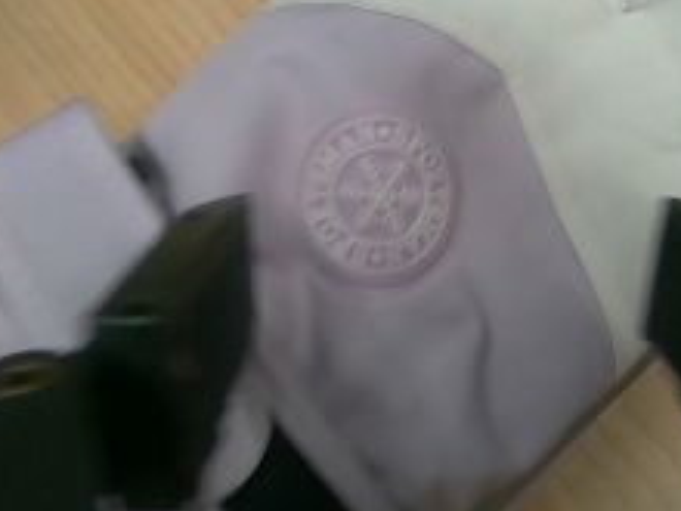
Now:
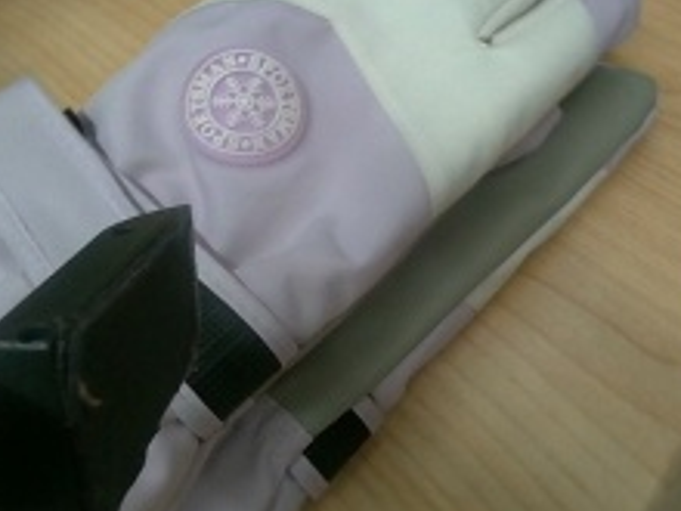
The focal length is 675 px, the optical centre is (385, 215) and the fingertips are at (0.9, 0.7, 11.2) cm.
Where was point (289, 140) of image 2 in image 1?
[431, 249]
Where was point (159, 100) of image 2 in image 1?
[266, 172]
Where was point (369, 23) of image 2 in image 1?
[555, 86]
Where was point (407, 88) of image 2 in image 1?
[597, 198]
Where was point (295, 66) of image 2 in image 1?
[450, 140]
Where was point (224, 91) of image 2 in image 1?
[356, 178]
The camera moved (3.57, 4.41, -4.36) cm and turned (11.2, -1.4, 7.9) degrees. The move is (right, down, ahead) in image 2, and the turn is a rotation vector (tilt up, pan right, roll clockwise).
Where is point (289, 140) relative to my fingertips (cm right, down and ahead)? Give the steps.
Match in image 1: (431, 249)
Lens distortion: small
Without the rotation = (431, 249) rotated by (-11.2, 1.4, -7.9) degrees = (463, 376)
Disparity in y = 376 − 140 = 236 px
Pixels from centre = 376 − 215 = 161 px
Depth = (focal length × move down − pixels from centre × move ahead) / disparity = (675 × 4.41 − 161 × (-4.36)) / 236 = (2976.75 − (-701.96)) / 236 = 3678.71 / 236 = 15.6 cm
Right of the camera = (x − centre x) × depth / focal length = (289 − 385) × 15.6 / 675 = -2.2 cm
Down from the camera = (y − centre y) × depth / focal length = (140 − 215) × 15.6 / 675 = -1.7 cm
From the fingertips = (right, down, depth) − fingertips = (-2.2, -1.7, 15.6) − (0.9, 0.7, 11.2) = (-3.1, -2.4, 4.4) cm
Would the fingertips close on that exact spot? no
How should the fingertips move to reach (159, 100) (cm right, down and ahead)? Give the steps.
Match in image 1: (266, 172)
Lens distortion: small
Without the rotation = (266, 172) rotated by (-11.2, 1.4, -7.9) degrees = (286, 320)
Disparity in y = 320 − 100 = 220 px
Pixels from centre = 320 − 215 = 105 px
Depth = (focal length × move down − pixels from centre × move ahead) / disparity = (675 × 4.41 − 105 × (-4.36)) / 220 = (2976.75 − (-457.8)) / 220 = 3434.55 / 220 = 15.6 cm
Right of the camera = (x − centre x) × depth / focal length = (159 − 385) × 15.6 / 675 = -5.2 cm
Down from the camera = (y − centre y) × depth / focal length = (100 − 215) × 15.6 / 675 = -2.7 cm
From the fingertips = (right, down, depth) − fingertips = (-5.2, -2.7, 15.6) − (0.9, 0.7, 11.2) = (-6.1, -3.4, 4.4) cm
Would the fingertips close on that exact spot? no
